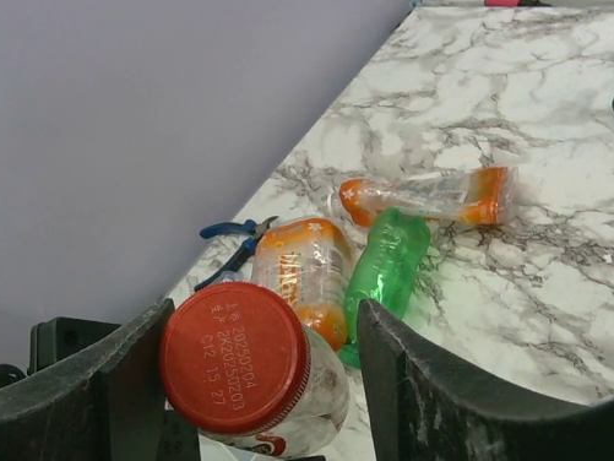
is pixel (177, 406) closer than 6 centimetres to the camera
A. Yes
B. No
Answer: B. No
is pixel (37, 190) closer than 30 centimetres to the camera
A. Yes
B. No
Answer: B. No
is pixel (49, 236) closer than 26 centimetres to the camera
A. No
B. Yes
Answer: A. No
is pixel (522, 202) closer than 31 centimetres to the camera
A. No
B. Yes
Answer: A. No
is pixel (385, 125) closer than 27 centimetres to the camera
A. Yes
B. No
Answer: B. No
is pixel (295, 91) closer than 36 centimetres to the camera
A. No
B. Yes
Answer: A. No
